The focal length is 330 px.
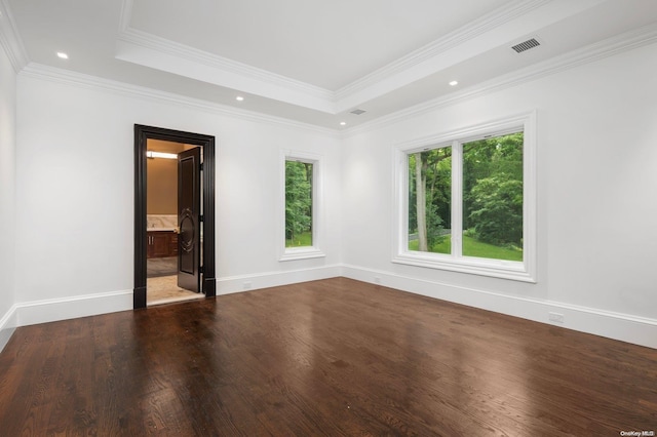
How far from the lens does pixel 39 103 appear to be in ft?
12.7

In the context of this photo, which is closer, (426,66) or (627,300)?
(627,300)

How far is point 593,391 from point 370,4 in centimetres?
383

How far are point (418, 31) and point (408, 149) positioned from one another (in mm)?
2037

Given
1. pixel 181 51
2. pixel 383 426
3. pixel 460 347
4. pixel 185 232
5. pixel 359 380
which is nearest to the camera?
pixel 383 426

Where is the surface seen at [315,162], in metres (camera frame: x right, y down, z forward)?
(-0.26, -1.13, 6.55)

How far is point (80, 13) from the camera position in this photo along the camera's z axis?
2.89 metres

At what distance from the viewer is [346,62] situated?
4.46 meters

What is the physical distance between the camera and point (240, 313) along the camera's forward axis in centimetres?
418

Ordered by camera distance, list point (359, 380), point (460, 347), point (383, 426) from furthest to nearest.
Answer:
point (460, 347), point (359, 380), point (383, 426)

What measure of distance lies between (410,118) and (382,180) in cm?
115

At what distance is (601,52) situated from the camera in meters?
3.42

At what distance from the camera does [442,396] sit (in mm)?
2260

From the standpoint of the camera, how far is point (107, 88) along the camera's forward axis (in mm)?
4250

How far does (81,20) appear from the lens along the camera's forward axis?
2.98 meters

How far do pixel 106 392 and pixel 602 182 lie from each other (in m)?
4.91

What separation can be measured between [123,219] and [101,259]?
57 centimetres

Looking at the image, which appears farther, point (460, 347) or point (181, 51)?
point (181, 51)

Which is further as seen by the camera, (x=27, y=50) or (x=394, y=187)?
(x=394, y=187)

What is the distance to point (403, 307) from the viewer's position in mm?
4473

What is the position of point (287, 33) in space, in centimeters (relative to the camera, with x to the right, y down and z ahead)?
(-47, -213, 375)

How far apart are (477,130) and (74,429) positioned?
506cm

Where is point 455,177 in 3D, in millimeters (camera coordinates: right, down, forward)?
(1918, -614, 4930)
